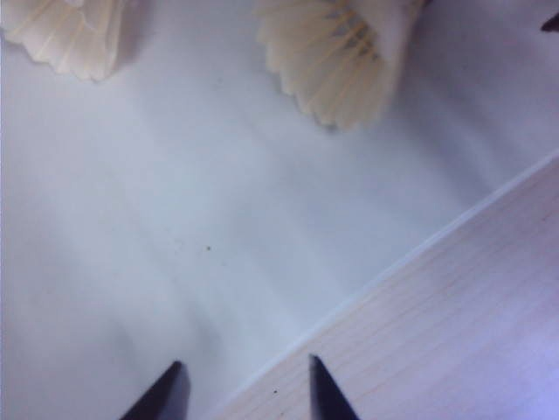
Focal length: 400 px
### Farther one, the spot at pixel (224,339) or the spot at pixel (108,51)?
the spot at pixel (108,51)

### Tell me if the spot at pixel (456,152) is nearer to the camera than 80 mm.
no

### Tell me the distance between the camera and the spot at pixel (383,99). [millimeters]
177 mm

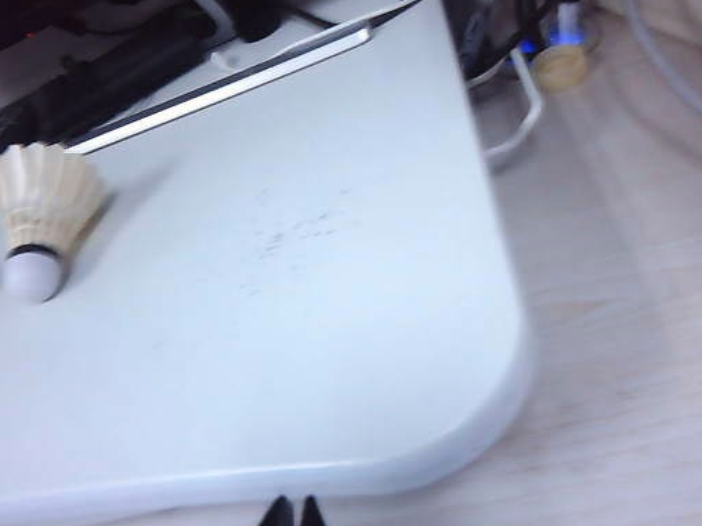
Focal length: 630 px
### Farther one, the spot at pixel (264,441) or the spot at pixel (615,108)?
the spot at pixel (615,108)

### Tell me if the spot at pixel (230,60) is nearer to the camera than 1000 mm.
yes

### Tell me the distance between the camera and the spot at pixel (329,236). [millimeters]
269 mm

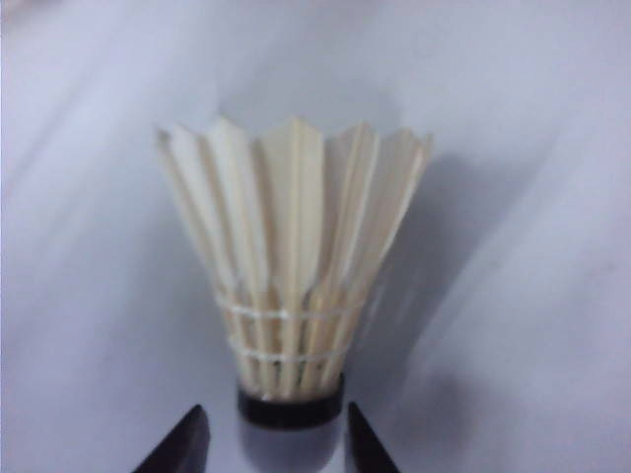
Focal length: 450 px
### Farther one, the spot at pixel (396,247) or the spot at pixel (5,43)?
the spot at pixel (5,43)

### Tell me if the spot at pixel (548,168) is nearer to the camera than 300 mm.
yes

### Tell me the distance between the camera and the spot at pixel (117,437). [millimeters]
128 mm

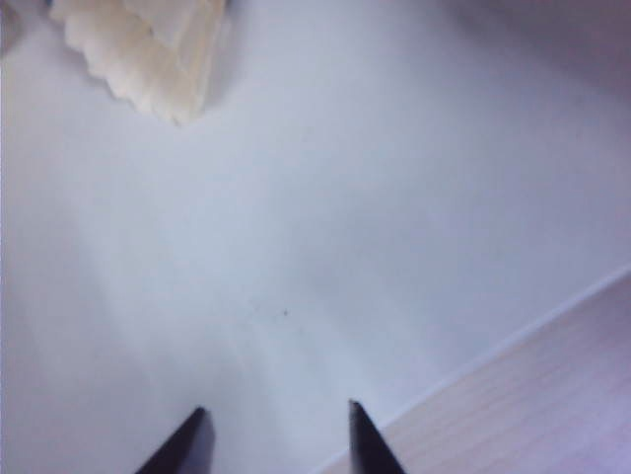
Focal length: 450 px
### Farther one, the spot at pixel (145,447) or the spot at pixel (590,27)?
the spot at pixel (590,27)

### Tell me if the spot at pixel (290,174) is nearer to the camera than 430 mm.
yes

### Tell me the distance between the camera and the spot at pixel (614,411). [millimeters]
204 mm

